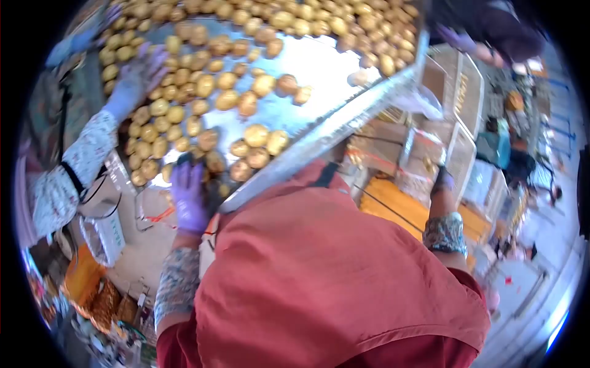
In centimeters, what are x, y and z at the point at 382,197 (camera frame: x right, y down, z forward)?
(55.5, 3.4, 126.0)

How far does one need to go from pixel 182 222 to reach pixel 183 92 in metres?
0.27

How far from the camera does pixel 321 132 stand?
0.37 m

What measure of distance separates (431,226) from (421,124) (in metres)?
0.92

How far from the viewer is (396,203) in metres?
1.26

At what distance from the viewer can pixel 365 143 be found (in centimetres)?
106.4

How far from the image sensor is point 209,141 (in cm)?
34.5

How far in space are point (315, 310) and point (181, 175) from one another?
31.8 cm

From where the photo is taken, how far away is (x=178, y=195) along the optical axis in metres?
0.31

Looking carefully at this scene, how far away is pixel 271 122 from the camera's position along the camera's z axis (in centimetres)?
39.4

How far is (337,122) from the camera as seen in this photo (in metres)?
0.37

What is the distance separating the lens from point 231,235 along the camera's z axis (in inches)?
9.83

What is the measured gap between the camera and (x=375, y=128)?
105.5cm

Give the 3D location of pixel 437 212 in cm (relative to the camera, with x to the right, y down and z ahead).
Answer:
(29.7, 4.6, 34.1)

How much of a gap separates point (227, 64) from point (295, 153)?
0.834 ft

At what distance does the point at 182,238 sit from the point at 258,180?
0.20 metres

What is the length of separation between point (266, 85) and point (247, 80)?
0.06 meters

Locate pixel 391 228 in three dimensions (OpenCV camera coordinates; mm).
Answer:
(106, 45, 210)
